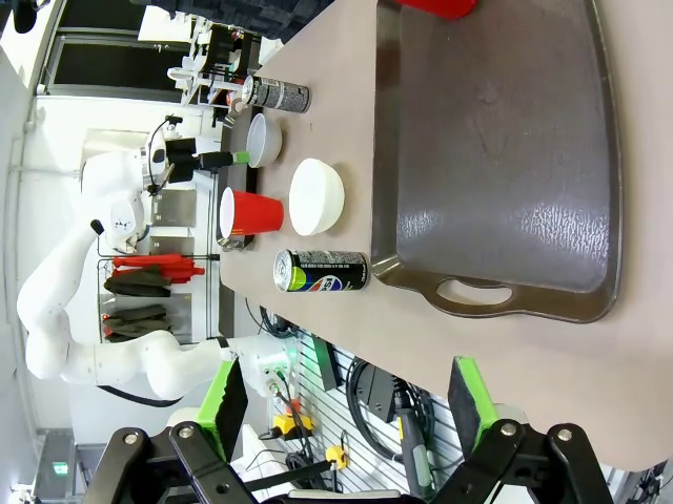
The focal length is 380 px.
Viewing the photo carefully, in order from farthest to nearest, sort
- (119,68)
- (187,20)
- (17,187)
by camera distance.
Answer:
(119,68) > (17,187) > (187,20)

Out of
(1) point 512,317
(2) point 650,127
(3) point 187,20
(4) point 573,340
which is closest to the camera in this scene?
(2) point 650,127

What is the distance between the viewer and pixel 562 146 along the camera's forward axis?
0.27 m

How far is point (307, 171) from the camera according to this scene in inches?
21.43

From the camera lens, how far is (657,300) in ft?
0.66

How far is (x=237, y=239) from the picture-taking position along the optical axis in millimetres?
931

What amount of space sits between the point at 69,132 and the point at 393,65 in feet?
12.93

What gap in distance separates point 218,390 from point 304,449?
93.5cm

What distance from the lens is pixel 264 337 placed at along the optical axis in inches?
41.96

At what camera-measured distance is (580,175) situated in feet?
0.83

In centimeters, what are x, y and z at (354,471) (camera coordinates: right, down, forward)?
(4.0, 49.1, 79.1)

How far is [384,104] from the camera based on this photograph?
17.20 inches

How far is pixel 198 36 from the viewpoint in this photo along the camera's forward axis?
89.57 inches

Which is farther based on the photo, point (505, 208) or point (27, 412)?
point (27, 412)

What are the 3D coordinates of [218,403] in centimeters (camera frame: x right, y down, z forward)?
(-3.6, 4.4, 10.7)

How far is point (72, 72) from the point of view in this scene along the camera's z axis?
2915 millimetres

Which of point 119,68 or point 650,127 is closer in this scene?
point 650,127

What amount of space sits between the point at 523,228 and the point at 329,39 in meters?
0.48

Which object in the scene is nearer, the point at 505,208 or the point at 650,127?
the point at 650,127

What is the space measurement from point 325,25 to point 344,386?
73.7 cm

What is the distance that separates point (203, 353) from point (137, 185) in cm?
51.2

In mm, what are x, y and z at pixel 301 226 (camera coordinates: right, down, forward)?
(-54, -51, 561)

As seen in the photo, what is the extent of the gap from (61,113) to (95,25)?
1035 mm
